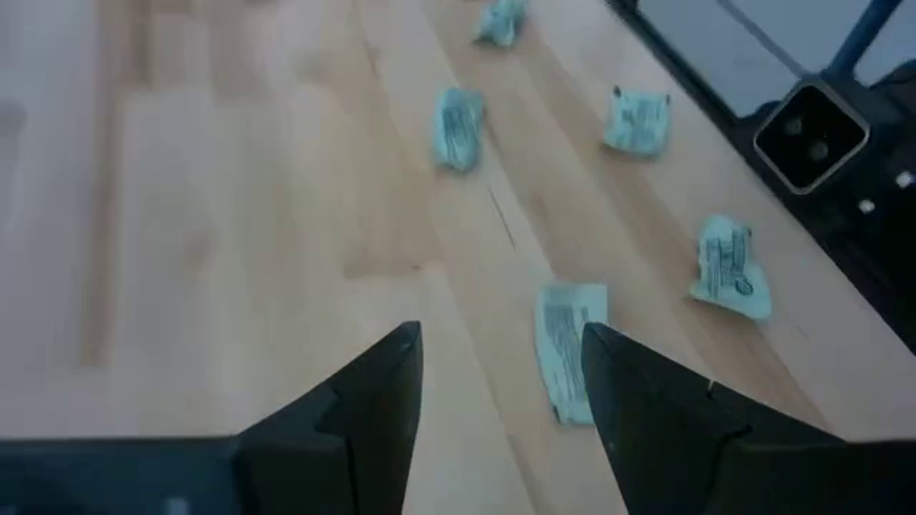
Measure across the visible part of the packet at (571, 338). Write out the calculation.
True size ≈ 5.8 cm
Edge pixels: (571, 283), (571, 424)
Size in the image = 424 − 283 = 141 px
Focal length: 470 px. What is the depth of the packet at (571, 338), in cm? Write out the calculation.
Depth = focal length × true size ÷ size in the image = 470 × 5.8 ÷ 141 = 19.3 cm
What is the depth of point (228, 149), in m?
0.224
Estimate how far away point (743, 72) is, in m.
0.304
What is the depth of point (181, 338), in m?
0.172
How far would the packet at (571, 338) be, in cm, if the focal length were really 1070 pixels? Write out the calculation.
Depth = focal length × true size ÷ size in the image = 1070 × 5.8 ÷ 141 = 44.0 cm
